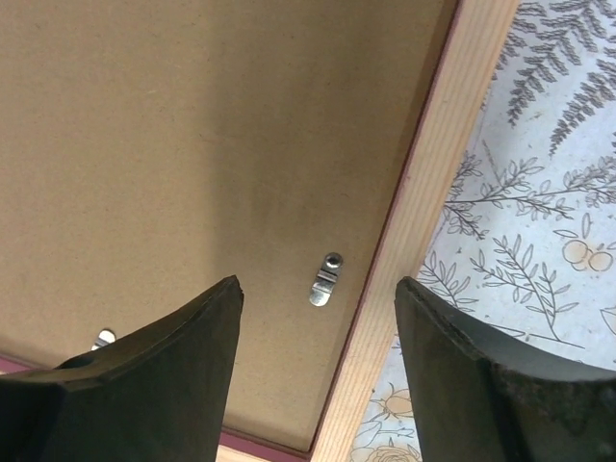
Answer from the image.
Along the viewing direction, how far away is the small metal clip seen at 325,279? -> 0.167 m
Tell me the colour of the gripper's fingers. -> The gripper's fingers are black.
0.24 m — is the point at 448,242 closer than that to the camera? Return a boolean. -> true
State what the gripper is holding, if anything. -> Nothing
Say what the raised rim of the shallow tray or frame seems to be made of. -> Light-coloured wood
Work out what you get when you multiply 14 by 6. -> Multiplying 14 by 6 gives 84.
